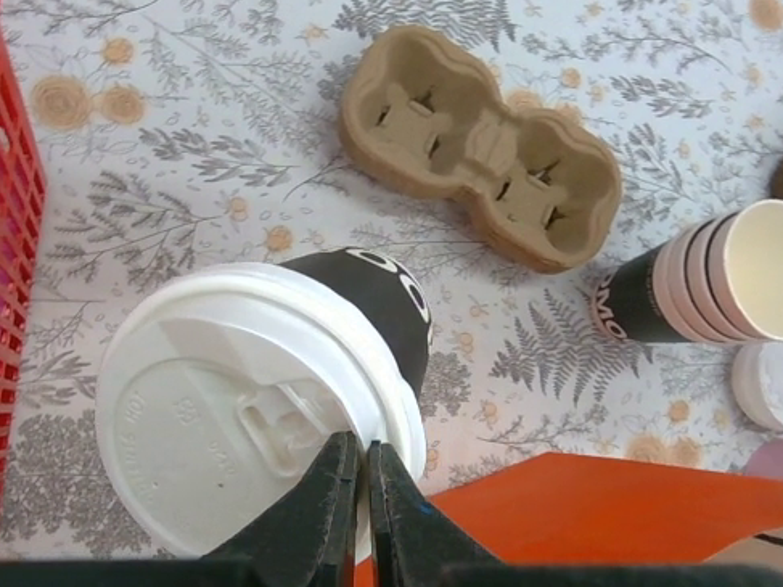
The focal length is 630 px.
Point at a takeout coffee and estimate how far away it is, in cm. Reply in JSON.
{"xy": [270, 399], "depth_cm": 14.7}
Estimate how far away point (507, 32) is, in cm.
52.6
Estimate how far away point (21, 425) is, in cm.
41.9
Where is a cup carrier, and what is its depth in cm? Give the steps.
Position in the image: (478, 145)
Endpoints: (355, 73), (608, 230)
Size in pixels = √((608 - 355)² + (230 - 73)²) = 298 px
True size ≈ 21.2 cm
Distance from the camera = focal length · true size / size in pixels = 630 · 21.2 / 298 = 44.8 cm
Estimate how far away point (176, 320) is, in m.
0.143
